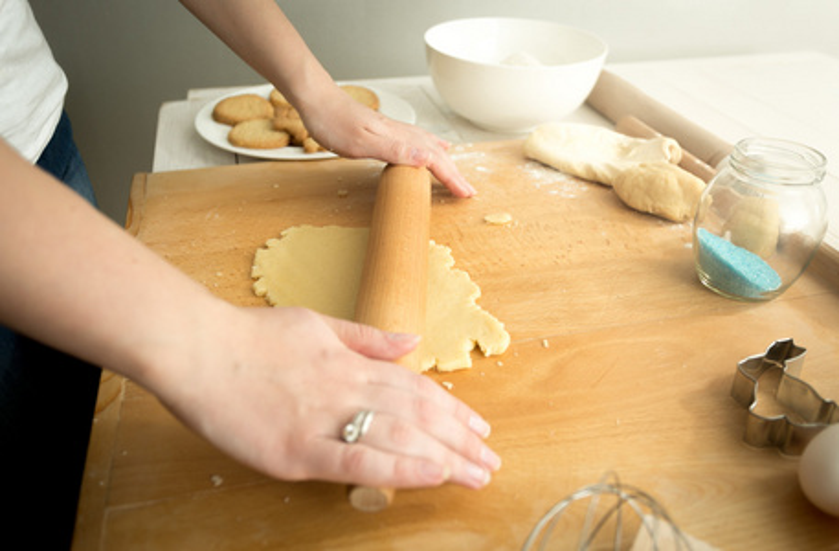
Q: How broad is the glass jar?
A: 10.3 centimetres.
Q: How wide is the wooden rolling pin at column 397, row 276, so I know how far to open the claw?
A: 5.1 centimetres.
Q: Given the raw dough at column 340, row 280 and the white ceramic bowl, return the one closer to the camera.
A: The raw dough.
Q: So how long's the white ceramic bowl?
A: 18.4 centimetres.
